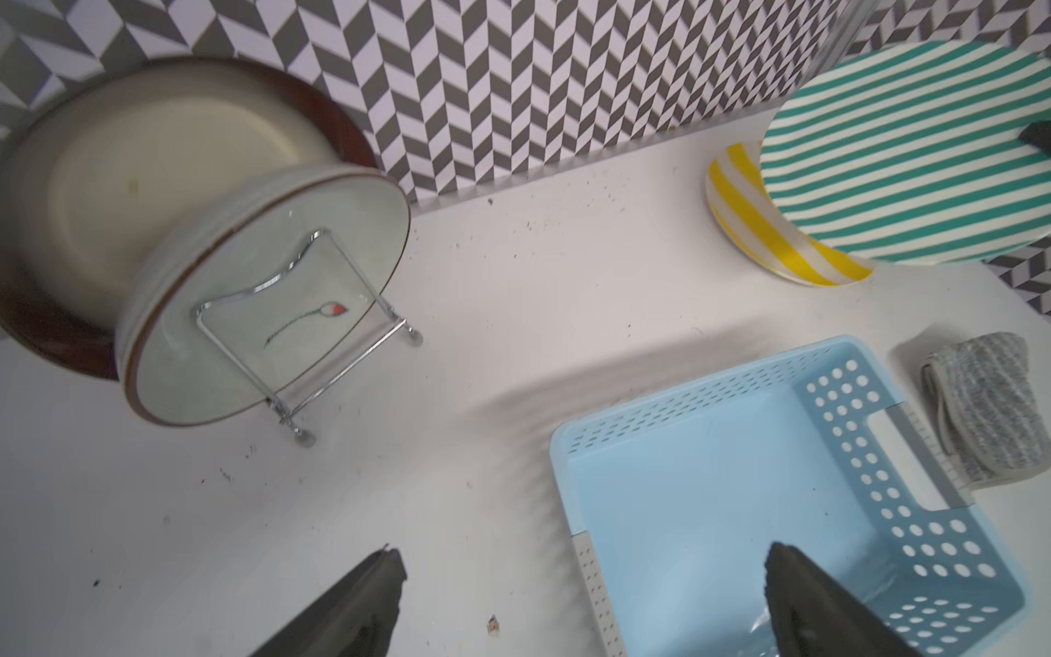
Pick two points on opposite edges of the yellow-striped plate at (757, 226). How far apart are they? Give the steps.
True size ≈ 22.8 cm
Opposite edges: (715, 159), (832, 286)
Size in the image = √((832 - 715)² + (286 - 159)²) = 173 px
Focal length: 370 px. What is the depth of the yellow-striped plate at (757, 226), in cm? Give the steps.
Distance = focal length × true size / size in the image = 370 × 22.8 / 173 = 48.8 cm
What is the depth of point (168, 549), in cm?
26.9
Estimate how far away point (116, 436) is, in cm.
29.3
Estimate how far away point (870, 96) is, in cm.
37.0
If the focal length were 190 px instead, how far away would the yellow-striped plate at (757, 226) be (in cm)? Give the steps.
Distance = focal length × true size / size in the image = 190 × 22.8 / 173 = 25.0 cm
